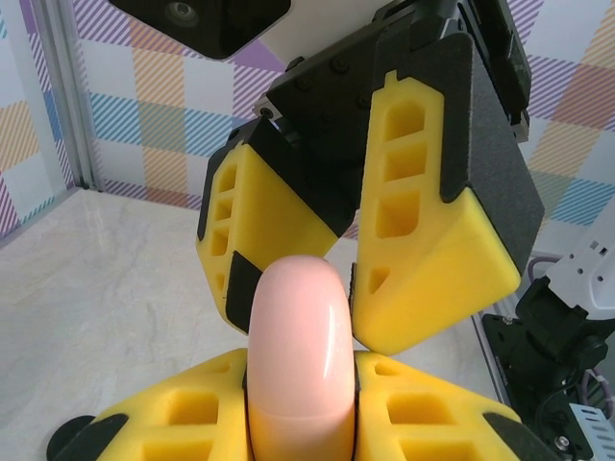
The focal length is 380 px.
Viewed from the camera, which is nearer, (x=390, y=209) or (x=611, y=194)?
(x=390, y=209)

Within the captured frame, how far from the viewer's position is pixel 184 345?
0.458 meters

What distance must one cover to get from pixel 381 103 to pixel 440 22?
22 mm

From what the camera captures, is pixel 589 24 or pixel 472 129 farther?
pixel 589 24

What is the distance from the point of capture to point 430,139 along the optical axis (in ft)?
0.265

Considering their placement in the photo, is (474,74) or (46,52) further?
(46,52)

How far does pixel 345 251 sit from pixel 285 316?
60.2cm

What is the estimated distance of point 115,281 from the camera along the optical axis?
0.528m

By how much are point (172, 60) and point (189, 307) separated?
417mm

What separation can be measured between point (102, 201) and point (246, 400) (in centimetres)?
71.7

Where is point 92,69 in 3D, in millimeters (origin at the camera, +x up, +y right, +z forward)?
(285, -367, 655)

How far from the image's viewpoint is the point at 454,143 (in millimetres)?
76

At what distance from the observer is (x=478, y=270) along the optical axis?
0.264ft

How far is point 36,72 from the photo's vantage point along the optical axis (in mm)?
607

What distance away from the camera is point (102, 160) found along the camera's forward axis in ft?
2.473

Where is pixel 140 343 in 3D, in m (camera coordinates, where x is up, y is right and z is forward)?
(-0.135, -0.194, 0.452)

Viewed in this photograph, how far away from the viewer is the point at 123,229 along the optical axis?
62.7 centimetres

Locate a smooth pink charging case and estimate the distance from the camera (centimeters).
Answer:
(299,336), 6.3 centimeters
